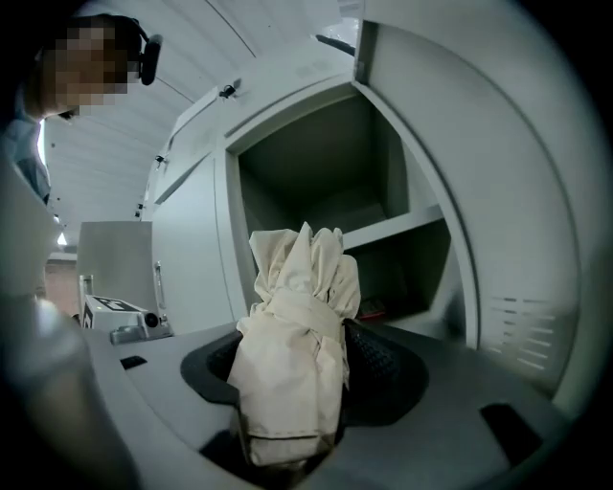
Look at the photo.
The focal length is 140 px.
Give a pixel on the cream cloth, and its distance along the optical axis in m.
[295, 288], 0.081 m
Less than 0.19 m from the camera: is that where the point at [379, 283] is? Return a boolean.
False
How much distance separates the camera from the point at [345, 218]? Measure in m.
0.499
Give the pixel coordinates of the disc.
No disc in view.
